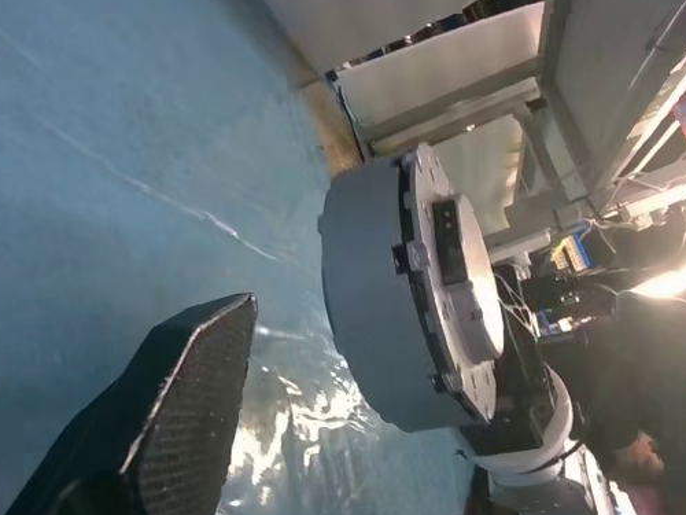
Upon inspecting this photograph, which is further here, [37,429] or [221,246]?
[221,246]

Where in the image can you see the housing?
(390,297)

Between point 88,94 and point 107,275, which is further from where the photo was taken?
point 88,94

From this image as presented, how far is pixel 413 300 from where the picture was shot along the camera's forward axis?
133 mm

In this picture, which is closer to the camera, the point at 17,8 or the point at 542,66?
the point at 17,8

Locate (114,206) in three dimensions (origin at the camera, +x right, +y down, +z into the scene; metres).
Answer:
(-0.093, -0.021, 0.225)

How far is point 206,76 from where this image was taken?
40.1cm

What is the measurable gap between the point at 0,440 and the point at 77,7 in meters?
0.208

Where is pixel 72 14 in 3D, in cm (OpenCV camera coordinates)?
(-12.4, -11.1, 25.2)

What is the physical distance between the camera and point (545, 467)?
29.2cm

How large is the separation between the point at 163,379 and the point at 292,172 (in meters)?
0.483

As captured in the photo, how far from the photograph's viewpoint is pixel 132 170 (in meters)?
0.249

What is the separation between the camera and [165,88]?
321 millimetres

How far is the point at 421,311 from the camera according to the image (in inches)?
5.24

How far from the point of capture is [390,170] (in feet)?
0.502

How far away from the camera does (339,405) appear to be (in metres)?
0.394

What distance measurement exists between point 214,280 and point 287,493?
113 mm

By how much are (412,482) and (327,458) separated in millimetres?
197
